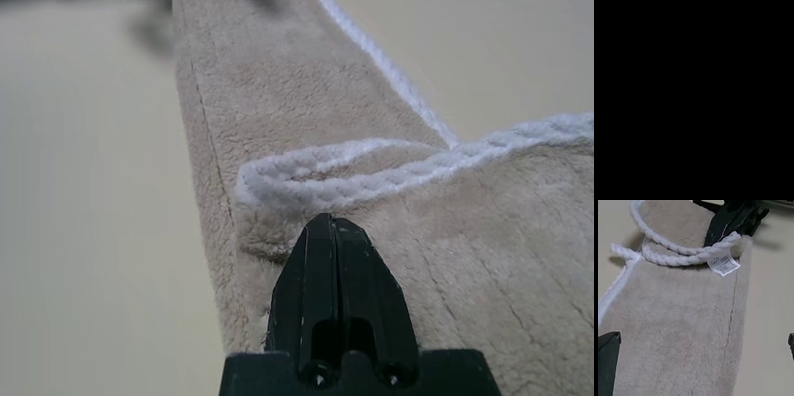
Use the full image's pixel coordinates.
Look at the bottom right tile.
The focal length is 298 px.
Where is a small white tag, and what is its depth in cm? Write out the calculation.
Pixel: (724, 263)
Edge pixels: (717, 254), (729, 273)
Apparent size = sqrt((729 - 717)**2 + (273 - 254)**2) = 22 px
Real size ~ 2.2 cm
Depth = focal length * real size / apparent size = 298 * 2.2 / 22 = 29.8 cm
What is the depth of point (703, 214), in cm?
34.4
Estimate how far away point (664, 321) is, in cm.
24.4
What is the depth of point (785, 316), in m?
0.246
